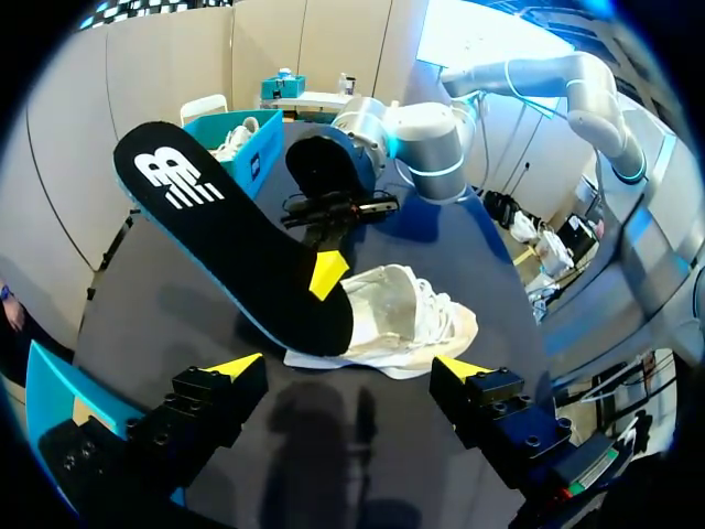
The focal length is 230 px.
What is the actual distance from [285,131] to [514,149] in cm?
223.9

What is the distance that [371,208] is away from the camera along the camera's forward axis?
0.22m

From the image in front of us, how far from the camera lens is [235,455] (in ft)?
0.65

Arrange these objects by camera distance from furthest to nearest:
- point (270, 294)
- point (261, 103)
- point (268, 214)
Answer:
point (261, 103)
point (268, 214)
point (270, 294)

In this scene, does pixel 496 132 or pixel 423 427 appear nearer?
pixel 423 427

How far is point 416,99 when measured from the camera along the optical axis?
5.293 ft

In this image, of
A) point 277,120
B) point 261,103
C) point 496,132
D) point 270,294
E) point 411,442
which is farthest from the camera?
point 496,132

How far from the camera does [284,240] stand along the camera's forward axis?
161 millimetres

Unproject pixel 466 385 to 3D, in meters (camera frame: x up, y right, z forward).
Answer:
(-0.042, 0.042, 0.069)

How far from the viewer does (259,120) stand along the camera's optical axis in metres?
0.56

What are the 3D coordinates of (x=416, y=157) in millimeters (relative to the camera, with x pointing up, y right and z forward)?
(171, 101, 312)

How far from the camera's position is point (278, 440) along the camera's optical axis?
0.740 ft

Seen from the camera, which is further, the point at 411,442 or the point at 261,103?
the point at 261,103

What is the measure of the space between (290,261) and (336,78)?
225.6 cm

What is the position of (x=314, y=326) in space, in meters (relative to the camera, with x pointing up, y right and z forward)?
(-0.045, -0.028, 0.182)

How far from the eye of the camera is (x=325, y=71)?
1543 mm

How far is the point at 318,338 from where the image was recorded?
0.18 metres

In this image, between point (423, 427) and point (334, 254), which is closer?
point (334, 254)

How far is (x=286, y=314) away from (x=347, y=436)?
204 mm

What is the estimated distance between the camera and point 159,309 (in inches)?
11.65

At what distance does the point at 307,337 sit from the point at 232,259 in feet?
0.28

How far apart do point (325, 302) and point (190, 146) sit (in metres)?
0.16

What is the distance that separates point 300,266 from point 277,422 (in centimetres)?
21.5
